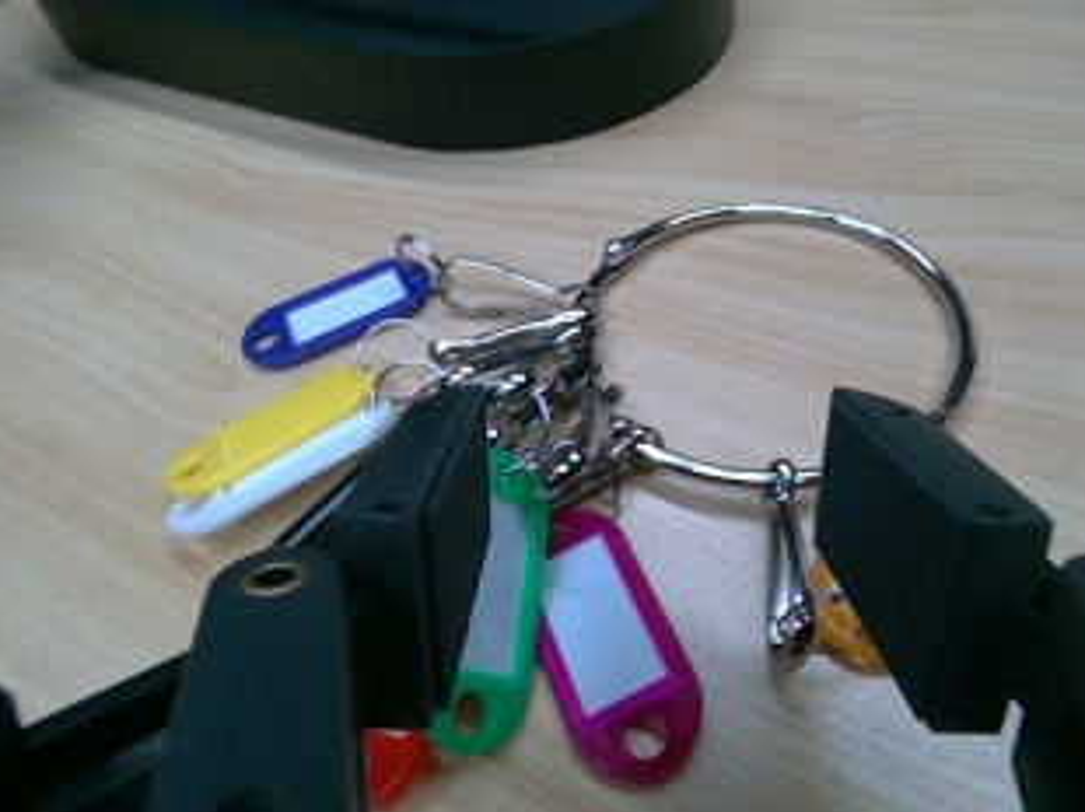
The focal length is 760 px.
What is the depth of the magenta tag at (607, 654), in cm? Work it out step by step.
Real span ~ 4.4 cm
Opposite edges: (549, 538), (670, 779)
Apparent span = sqrt((670 - 549)**2 + (779 - 538)**2) = 270 px
Distance from the camera = focal length * real span / apparent span = 760 * 4.4 / 270 = 12.4 cm
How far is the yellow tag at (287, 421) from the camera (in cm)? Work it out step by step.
Real span ~ 4.5 cm
Opposite edges: (169, 487), (371, 376)
Apparent span = sqrt((371 - 169)**2 + (487 - 376)**2) = 230 px
Distance from the camera = focal length * real span / apparent span = 760 * 4.5 / 230 = 14.9 cm
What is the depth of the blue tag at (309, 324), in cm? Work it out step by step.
Real span ~ 4.8 cm
Opposite edges: (243, 353), (430, 273)
Apparent span = sqrt((430 - 243)**2 + (353 - 273)**2) = 203 px
Distance from the camera = focal length * real span / apparent span = 760 * 4.8 / 203 = 18.0 cm
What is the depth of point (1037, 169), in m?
0.198
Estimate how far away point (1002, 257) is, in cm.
17.9
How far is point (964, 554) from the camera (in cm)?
7.0
